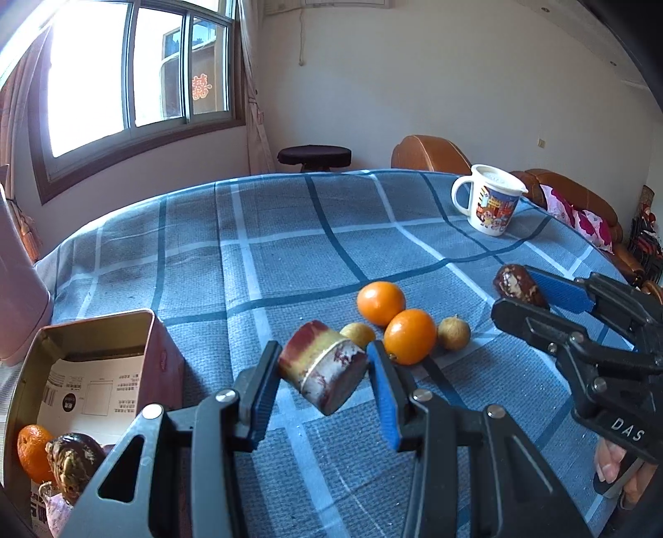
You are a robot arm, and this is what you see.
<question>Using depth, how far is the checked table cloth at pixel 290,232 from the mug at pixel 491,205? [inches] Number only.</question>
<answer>12.0</answer>
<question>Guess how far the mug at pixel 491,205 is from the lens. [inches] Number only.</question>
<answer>12.4</answer>
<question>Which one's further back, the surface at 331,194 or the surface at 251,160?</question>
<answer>surface at 251,160</answer>
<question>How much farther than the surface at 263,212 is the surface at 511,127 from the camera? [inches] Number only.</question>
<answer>51.6</answer>
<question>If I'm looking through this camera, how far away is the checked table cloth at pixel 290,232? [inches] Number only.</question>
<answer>11.8</answer>
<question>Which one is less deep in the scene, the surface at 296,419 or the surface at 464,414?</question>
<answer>surface at 464,414</answer>
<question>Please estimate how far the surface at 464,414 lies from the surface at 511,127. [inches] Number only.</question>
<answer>112.3</answer>
